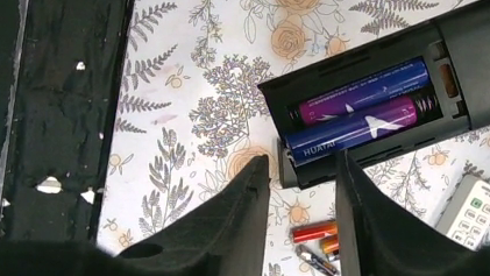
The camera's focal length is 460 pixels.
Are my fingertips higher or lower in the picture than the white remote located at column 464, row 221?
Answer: higher
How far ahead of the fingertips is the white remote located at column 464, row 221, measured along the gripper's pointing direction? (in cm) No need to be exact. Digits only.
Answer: 10
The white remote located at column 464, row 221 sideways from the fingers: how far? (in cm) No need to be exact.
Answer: 14 to the right
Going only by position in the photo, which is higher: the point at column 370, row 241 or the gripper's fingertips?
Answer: the gripper's fingertips
